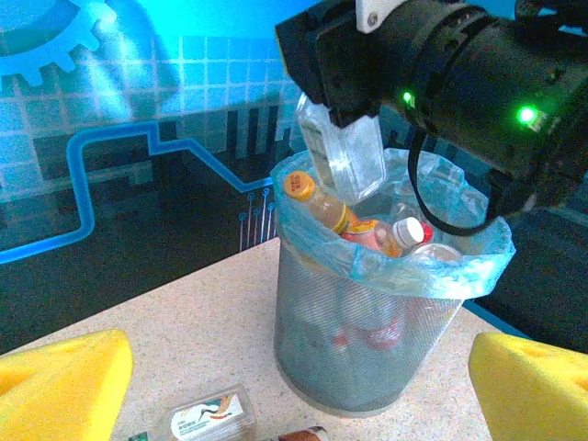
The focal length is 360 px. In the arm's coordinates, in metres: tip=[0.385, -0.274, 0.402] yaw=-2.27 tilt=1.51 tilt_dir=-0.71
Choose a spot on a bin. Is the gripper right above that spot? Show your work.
Bin: at (322, 322)
Where the gripper would land: below the picture
Error right in the picture ~ 0.059 m
Error up in the picture ~ 0.226 m
Picture right, in the arm's axes = (cos(yaw), sin(yaw)) = (cos(-2.27), sin(-2.27)) = (-0.644, -0.765)
Picture up, in the arm's axes = (-sin(yaw), cos(yaw)) = (0.765, -0.644)
Move = error right * picture right + error up * picture up = 0.059 * (-0.644, -0.765) + 0.226 * (0.765, -0.644) = (0.135, -0.191) m
Target = tip + move = (0.385, -0.274) + (0.135, -0.191) = (0.520, -0.465) m
Length of the move = sqrt(0.135**2 + (-0.191)**2) = 0.234 m
Lined up (within 0.02 m)? 0.234 >= 0.02, so no
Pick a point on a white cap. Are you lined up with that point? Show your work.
White cap: at (411, 230)
Where the gripper would land: below the picture
Error right in the picture ~ 0.133 m
Error up in the picture ~ 0.258 m
Picture right, in the arm's axes = (cos(yaw), sin(yaw)) = (cos(-2.27), sin(-2.27)) = (-0.644, -0.765)
Picture up, in the arm's axes = (-sin(yaw), cos(yaw)) = (0.765, -0.644)
Move = error right * picture right + error up * picture up = 0.133 * (-0.644, -0.765) + 0.258 * (0.765, -0.644) = (0.112, -0.268) m
Target = tip + move = (0.385, -0.274) + (0.112, -0.268) = (0.497, -0.542) m
Length of the move = sqrt(0.112**2 + (-0.268)**2) = 0.290 m
Lined up (within 0.02 m)? 0.290 >= 0.02, so no
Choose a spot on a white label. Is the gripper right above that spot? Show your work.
White label: at (207, 413)
Where the gripper would land: below the picture
Error right in the picture ~ -0.055 m
Error up in the picture ~ 0.168 m
Picture right, in the arm's axes = (cos(yaw), sin(yaw)) = (cos(-2.27), sin(-2.27)) = (-0.644, -0.765)
Picture up, in the arm's axes = (-sin(yaw), cos(yaw)) = (0.765, -0.644)
Move = error right * picture right + error up * picture up = -0.055 * (-0.644, -0.765) + 0.168 * (0.765, -0.644) = (0.164, -0.066) m
Target = tip + move = (0.385, -0.274) + (0.164, -0.066) = (0.549, -0.340) m
Length of the move = sqrt(0.164**2 + (-0.066)**2) = 0.177 m
Lined up (within 0.02 m)? 0.177 >= 0.02, so no
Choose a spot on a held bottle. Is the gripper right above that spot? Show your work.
Held bottle: at (344, 152)
Where the gripper would land: below the picture
Error right in the picture ~ 0.030 m
Error up in the picture ~ 0.172 m
Picture right, in the arm's axes = (cos(yaw), sin(yaw)) = (cos(-2.27), sin(-2.27)) = (-0.644, -0.765)
Picture up, in the arm's axes = (-sin(yaw), cos(yaw)) = (0.765, -0.644)
Move = error right * picture right + error up * picture up = 0.030 * (-0.644, -0.765) + 0.172 * (0.765, -0.644) = (0.112, -0.134) m
Target = tip + move = (0.385, -0.274) + (0.112, -0.134) = (0.497, -0.408) m
Length of the move = sqrt(0.112**2 + (-0.134)**2) = 0.175 m
Lined up (within 0.02 m)? 0.175 >= 0.02, so no
